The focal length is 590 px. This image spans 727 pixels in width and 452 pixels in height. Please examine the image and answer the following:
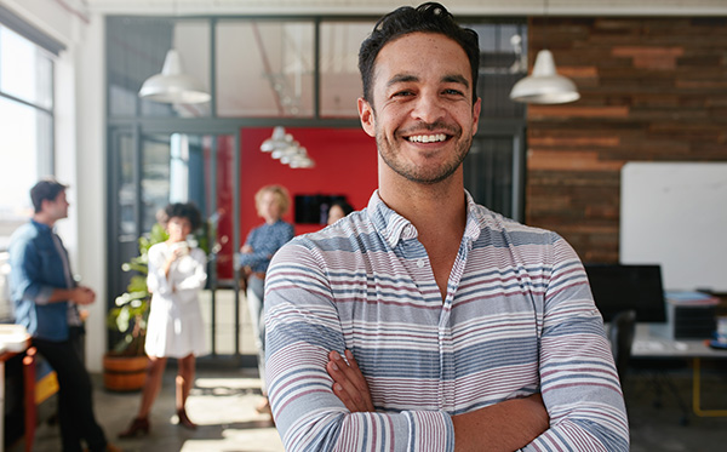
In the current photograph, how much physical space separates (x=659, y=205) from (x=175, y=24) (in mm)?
4900

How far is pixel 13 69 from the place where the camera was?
4574mm

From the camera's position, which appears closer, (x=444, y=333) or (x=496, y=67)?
(x=444, y=333)

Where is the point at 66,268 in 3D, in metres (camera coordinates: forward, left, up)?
(3.62, 1.81, -0.26)

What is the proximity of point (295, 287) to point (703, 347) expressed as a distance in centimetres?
390

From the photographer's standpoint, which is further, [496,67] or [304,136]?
[304,136]

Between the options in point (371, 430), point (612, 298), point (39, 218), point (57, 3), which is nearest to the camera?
point (371, 430)

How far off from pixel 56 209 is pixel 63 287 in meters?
0.48

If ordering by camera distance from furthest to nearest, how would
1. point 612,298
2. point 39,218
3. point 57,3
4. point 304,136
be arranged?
point 304,136 → point 57,3 → point 612,298 → point 39,218

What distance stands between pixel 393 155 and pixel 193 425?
3.62 metres

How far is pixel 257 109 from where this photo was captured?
575 cm

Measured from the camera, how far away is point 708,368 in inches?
225

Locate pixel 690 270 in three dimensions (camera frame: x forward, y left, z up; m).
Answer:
(5.58, -3.07, -0.42)

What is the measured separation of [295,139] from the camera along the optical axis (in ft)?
31.2

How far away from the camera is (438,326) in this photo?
3.87ft

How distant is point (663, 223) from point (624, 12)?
2.00m

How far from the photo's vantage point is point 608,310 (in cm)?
420

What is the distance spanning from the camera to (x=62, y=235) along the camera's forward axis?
546 centimetres

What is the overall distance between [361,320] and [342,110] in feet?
15.6

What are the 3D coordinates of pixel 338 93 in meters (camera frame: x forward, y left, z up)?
(5.72, 0.24, 1.27)

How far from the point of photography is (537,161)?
18.6 ft

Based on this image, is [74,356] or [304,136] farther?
[304,136]

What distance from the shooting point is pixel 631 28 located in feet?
18.2
